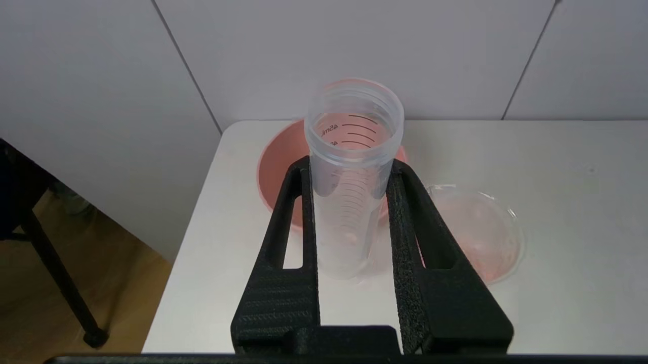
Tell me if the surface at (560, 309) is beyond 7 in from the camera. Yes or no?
yes
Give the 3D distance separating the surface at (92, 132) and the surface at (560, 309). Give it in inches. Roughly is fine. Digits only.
26
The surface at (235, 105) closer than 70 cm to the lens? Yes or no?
yes
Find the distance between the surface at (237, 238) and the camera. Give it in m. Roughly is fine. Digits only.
0.38
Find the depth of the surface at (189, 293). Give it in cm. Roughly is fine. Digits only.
35
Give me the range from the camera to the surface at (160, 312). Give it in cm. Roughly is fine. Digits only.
34
